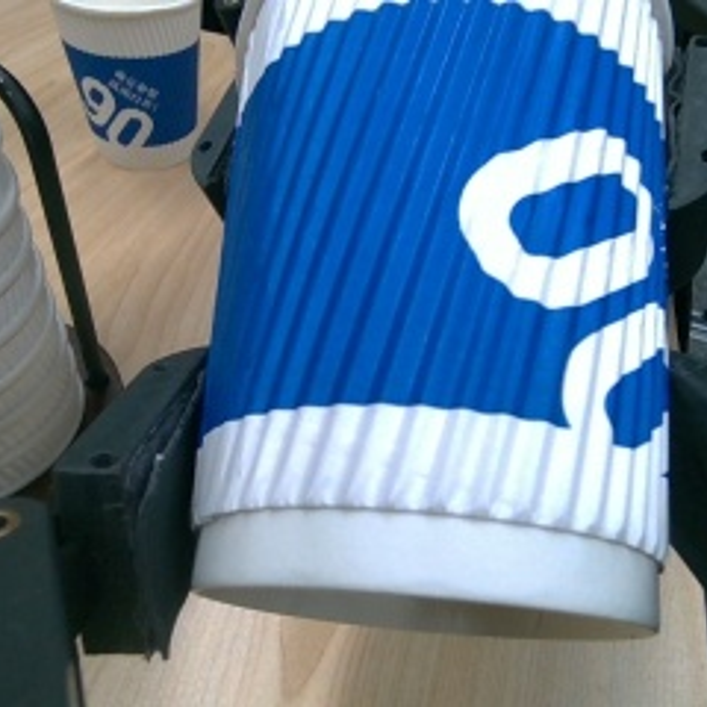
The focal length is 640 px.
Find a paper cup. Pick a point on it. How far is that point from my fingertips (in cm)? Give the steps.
Where the fingertips would meet: pixel (414, 396), depth ~ 11.4 cm
Paper cup: pixel (431, 481), depth ~ 6.0 cm
Forward = object depth - fingertip depth = 6.0 - 11.4 = -5.4 cm
Right of the fingertips ~ -0.3 cm
Down from the fingertips ~ 0.4 cm
Straight-line distance = sqrt(forward**2 + right**2 + down**2) = sqrt((-5.4)**2 + (-0.3)**2 + 0.4**2) = 5.4 cm
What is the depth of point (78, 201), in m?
0.34
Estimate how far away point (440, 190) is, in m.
0.07
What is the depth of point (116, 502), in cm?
6.6
